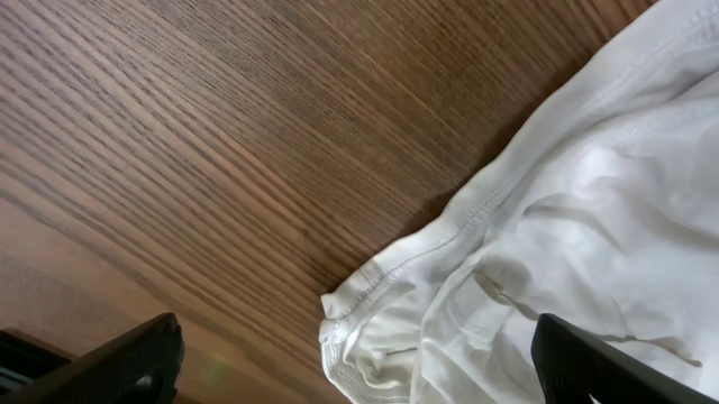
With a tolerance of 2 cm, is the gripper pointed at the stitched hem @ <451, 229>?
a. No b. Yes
a.
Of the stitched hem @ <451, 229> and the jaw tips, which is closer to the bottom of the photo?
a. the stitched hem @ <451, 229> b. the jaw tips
b.
